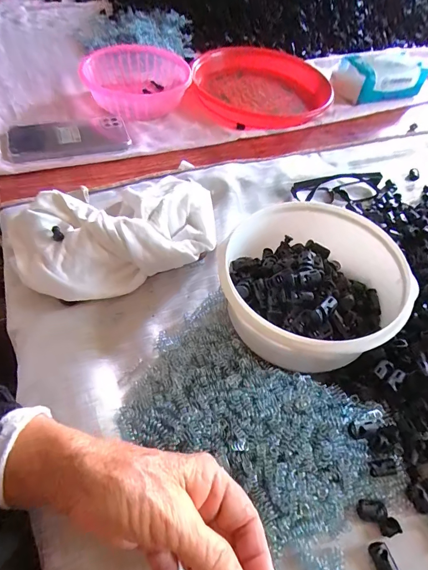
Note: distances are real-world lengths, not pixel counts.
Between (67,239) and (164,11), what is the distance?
0.795 meters

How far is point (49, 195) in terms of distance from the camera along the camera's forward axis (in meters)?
0.406

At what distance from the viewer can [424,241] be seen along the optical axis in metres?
0.374

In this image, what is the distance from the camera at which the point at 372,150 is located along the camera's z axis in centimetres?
60.5

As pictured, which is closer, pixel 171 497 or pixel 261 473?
pixel 171 497

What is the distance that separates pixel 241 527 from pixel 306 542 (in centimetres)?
7.3

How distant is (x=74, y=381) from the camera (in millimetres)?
306

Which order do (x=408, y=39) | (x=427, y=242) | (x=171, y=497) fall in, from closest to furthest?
1. (x=171, y=497)
2. (x=427, y=242)
3. (x=408, y=39)

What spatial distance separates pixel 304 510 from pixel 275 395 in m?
0.084

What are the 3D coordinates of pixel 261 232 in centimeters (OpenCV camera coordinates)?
(5.1, -5.6, 38.3)

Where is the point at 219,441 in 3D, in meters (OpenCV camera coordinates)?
(0.004, 0.125, 0.283)

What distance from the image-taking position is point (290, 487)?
26.6 cm

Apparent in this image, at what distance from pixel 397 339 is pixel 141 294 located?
25.6 cm

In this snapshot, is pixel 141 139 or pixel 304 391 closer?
pixel 304 391

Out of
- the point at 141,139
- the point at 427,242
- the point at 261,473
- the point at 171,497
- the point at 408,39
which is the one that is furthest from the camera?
the point at 408,39

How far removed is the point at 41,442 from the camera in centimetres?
21.3

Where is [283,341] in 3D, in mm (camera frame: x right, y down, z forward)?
(54, 44, 277)

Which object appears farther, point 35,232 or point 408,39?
point 408,39

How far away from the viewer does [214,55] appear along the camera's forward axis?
79.4 cm

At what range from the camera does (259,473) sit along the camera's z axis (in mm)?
271

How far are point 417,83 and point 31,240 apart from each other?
74.7cm

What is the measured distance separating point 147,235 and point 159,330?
0.096 metres

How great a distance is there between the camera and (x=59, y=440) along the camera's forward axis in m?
0.213
